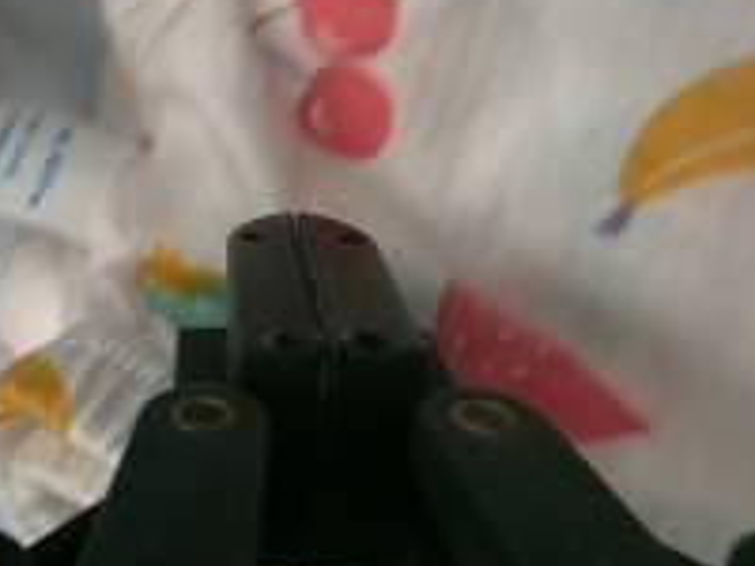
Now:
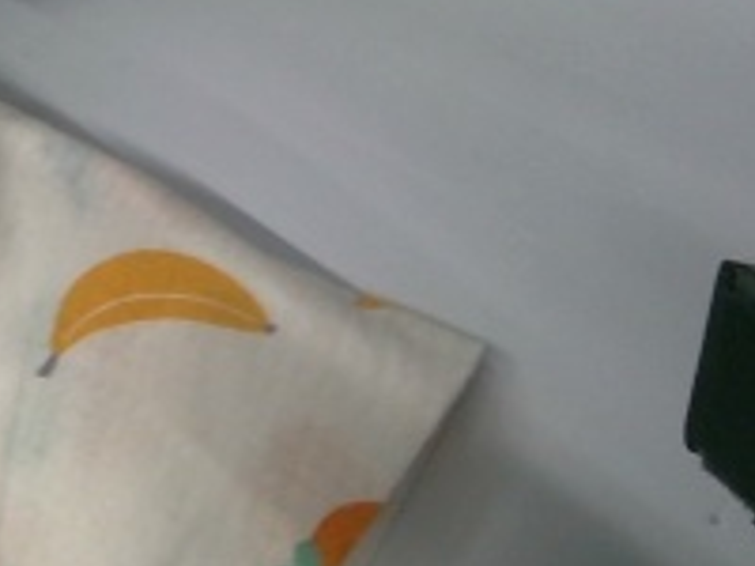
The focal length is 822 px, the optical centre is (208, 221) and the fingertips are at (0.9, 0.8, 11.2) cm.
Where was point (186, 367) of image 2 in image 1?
out of view
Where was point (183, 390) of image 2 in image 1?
out of view
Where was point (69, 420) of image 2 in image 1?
[663, 303]
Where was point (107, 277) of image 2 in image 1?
[739, 90]
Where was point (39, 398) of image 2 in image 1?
[601, 266]
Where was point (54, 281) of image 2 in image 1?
[628, 93]
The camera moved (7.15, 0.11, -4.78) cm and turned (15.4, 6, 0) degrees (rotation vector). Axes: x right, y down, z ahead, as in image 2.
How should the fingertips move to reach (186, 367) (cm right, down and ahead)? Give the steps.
In image 1: out of view, so can't triangulate
Estimated depth ≈ 14.1 cm
Right of the camera = (x − centre x) × depth / focal length = (186 − 208) × 14.1 / 822 = -0.4 cm
Down from the camera = (y − centre y) × depth / focal length = (367 − 221) × 14.1 / 822 = 2.5 cm
From the fingertips = (right, down, depth) − fingertips = (-0.4, 2.5, 14.1) − (0.9, 0.8, 11.2) = (-1.3, 1.7, 2.9) cm
Between the fingers? no
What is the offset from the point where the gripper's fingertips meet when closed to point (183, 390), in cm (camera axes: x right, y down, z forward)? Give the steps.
In image 1: out of view, so can't triangulate
Estimated depth ≈ 14.0 cm
Right of the camera = (x − centre x) × depth / focal length = (183 − 208) × 14.0 / 822 = -0.4 cm
Down from the camera = (y − centre y) × depth / focal length = (390 − 221) × 14.0 / 822 = 2.9 cm
From the fingertips = (right, down, depth) − fingertips = (-0.4, 2.9, 14.0) − (0.9, 0.8, 11.2) = (-1.3, 2.1, 2.8) cm
Between the fingers? no
